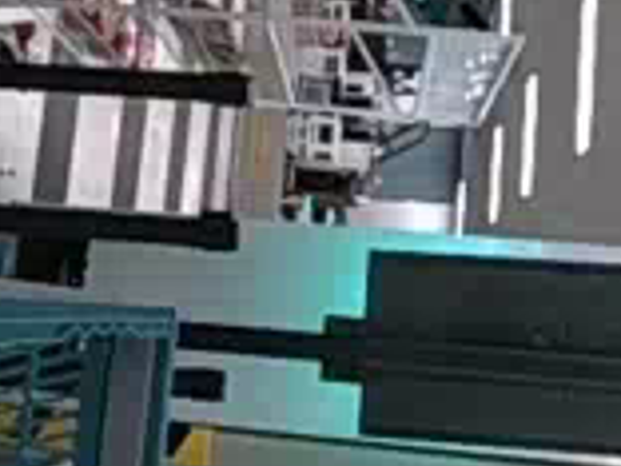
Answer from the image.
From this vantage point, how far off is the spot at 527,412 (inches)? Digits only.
56.2
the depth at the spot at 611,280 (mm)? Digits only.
1456
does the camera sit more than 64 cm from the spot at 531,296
Yes.
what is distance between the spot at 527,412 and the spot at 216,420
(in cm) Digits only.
92.2
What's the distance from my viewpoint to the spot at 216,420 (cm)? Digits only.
211.4
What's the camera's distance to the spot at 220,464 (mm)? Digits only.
2100
